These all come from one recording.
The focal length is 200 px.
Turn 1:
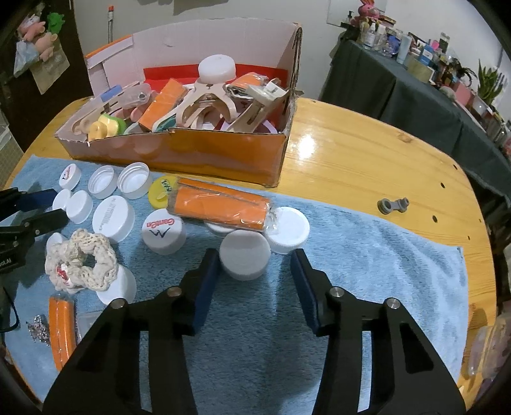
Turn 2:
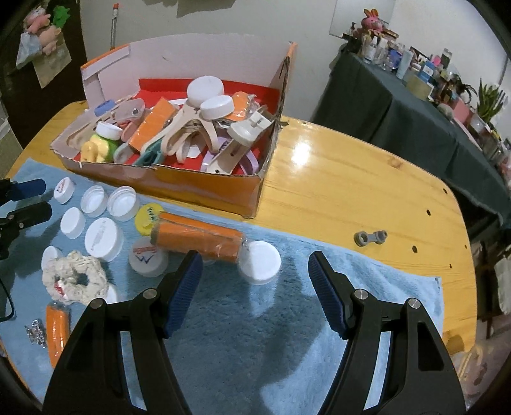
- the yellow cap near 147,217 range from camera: 14 cm
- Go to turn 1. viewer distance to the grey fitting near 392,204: 15 cm
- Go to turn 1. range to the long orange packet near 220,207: 12 cm
